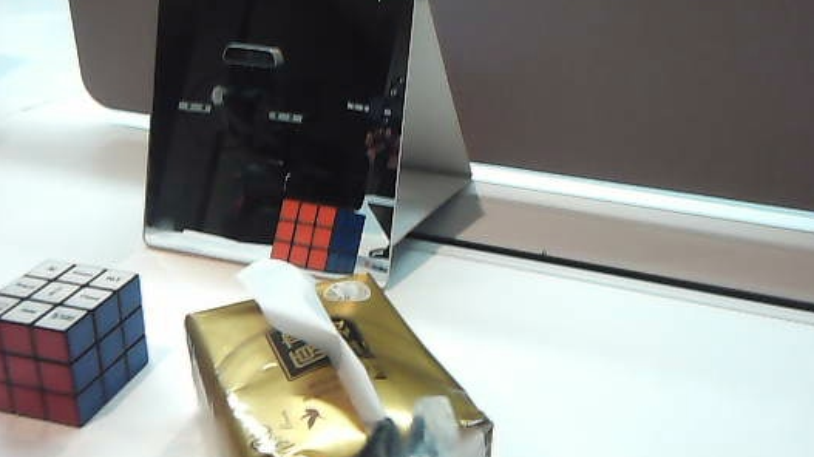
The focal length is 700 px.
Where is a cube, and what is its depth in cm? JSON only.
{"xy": [59, 345], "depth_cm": 33.5}
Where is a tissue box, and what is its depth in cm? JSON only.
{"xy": [289, 436], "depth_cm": 26.7}
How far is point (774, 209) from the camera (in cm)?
61.4
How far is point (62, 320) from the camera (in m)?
0.338
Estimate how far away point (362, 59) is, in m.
0.478
